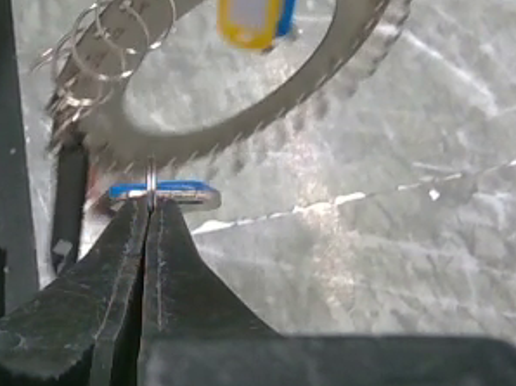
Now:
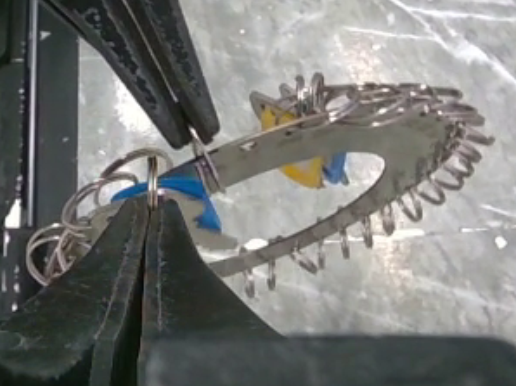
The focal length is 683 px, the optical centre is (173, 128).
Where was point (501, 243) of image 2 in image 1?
[434, 195]
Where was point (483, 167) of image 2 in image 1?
[410, 129]
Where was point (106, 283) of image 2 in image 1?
on the gripper
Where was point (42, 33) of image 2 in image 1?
out of view
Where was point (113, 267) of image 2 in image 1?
on the gripper
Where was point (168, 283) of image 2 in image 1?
on the gripper
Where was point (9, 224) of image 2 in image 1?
out of view
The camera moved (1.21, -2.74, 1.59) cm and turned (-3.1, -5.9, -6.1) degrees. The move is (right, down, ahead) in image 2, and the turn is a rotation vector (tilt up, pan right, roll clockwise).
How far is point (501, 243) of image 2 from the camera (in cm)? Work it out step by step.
In image 1: (434, 195)
Lens distortion: small
With the camera's turn undone = (434, 195) rotated by (3.1, 5.9, 6.1) degrees = (509, 192)
Parallax in y = 192 - 243 = -51 px
Pixels from centre = 192 - 128 = 64 px
Depth = (focal length * move down - pixels from centre * move ahead) / parallax = (683 * (-2.74) - 64 * 1.59) / (-51) = (-1871.42 - 101.76) / (-51) = -1973.18 / (-51) = 38.7 cm
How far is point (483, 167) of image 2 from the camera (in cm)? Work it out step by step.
In image 1: (410, 129)
Lens distortion: small
With the camera's turn undone = (410, 129) rotated by (3.1, 5.9, 6.1) degrees = (492, 121)
Parallax in y = 121 - 167 = -46 px
Pixels from centre = 121 - 128 = -7 px
Depth = (focal length * move down - pixels from centre * move ahead) / parallax = (683 * (-2.74) - (-7) * 1.59) / (-46) = (-1871.42 - (-11.13)) / (-46) = -1860.29 / (-46) = 40.4 cm
